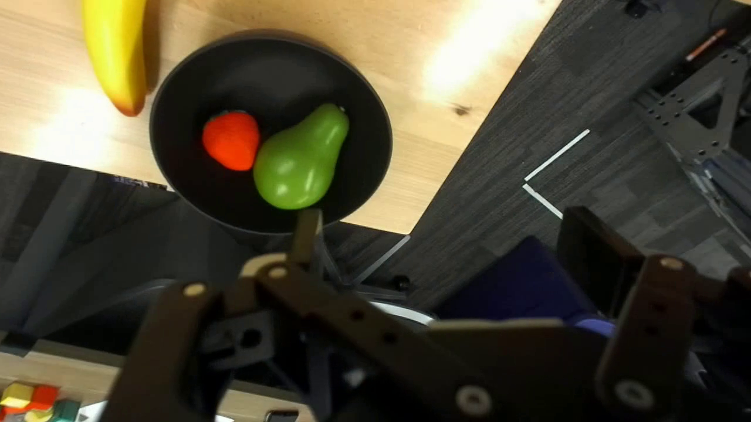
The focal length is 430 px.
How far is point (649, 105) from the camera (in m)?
1.253
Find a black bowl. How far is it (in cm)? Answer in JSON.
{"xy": [264, 67], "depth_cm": 35.0}
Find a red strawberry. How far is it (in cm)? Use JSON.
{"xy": [230, 140], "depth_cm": 36.2}
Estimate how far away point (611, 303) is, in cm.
12.9
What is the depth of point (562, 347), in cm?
8.7
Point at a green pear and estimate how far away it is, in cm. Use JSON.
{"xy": [300, 161], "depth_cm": 35.9}
